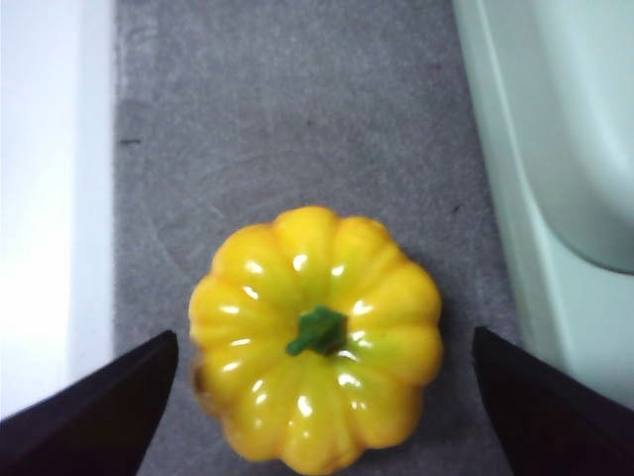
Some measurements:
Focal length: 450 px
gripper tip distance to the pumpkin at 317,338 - 0.7 centimetres.
